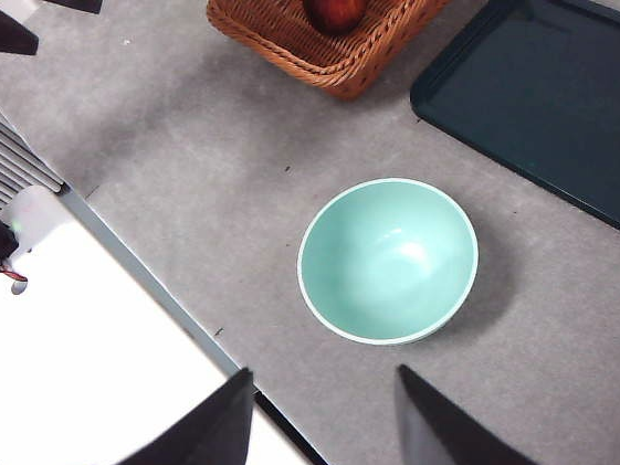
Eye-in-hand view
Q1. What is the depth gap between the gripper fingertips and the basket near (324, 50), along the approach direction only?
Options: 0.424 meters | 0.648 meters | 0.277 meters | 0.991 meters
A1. 0.424 meters

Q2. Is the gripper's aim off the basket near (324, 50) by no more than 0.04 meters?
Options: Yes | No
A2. No

